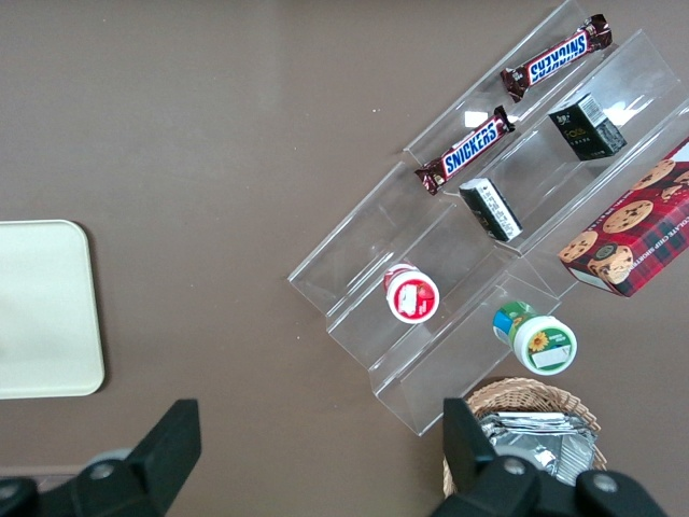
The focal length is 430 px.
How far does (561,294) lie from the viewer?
0.500m

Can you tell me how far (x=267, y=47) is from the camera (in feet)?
1.862

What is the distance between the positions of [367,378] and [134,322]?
1.137 ft

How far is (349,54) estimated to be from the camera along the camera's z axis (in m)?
0.572

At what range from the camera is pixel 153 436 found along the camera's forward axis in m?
0.114

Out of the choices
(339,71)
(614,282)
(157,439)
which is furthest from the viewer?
(339,71)

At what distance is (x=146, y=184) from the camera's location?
589 millimetres

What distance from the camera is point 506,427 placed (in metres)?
0.591

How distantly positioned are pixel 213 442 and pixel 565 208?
1.871 feet

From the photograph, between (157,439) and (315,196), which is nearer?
(157,439)

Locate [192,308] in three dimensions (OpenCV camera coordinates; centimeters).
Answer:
(-22.7, 7.6, 61.2)

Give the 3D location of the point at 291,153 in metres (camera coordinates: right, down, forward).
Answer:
(-0.082, -0.140, 0.587)

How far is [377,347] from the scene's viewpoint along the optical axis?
594 mm

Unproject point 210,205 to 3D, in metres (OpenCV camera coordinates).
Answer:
(-0.196, -0.070, 0.594)

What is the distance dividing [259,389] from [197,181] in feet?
1.025

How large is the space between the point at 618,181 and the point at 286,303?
1.466 ft

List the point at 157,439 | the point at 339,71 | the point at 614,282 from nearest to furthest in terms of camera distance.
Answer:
the point at 157,439, the point at 614,282, the point at 339,71

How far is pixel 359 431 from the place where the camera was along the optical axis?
25.48 inches

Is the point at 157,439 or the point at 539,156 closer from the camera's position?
the point at 157,439

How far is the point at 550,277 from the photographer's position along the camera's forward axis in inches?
20.33

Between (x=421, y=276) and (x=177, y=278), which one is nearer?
(x=421, y=276)

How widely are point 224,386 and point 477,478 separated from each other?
586 mm

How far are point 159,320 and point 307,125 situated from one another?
34.6cm
